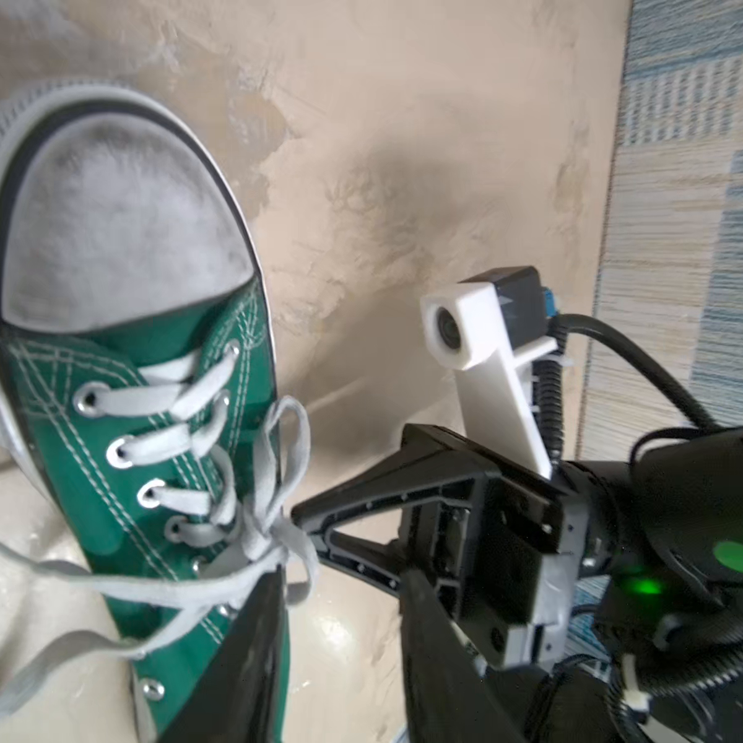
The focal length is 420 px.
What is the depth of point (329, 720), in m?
0.283
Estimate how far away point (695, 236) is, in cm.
47.4
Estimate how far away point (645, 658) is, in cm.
20.3
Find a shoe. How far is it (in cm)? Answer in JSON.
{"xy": [108, 300], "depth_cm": 10.7}
